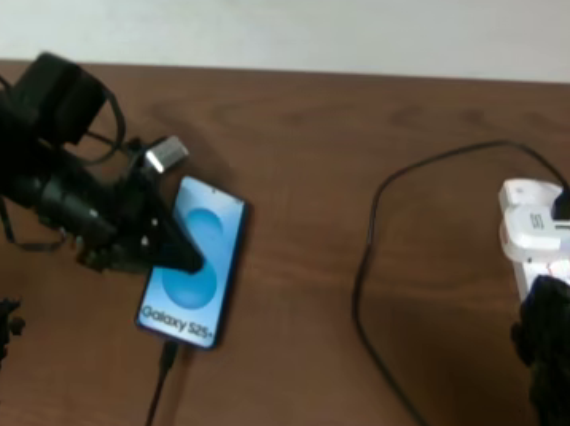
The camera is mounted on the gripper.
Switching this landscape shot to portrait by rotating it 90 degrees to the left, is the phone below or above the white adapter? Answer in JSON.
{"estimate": "below"}
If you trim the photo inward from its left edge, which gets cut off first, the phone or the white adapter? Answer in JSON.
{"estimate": "the phone"}
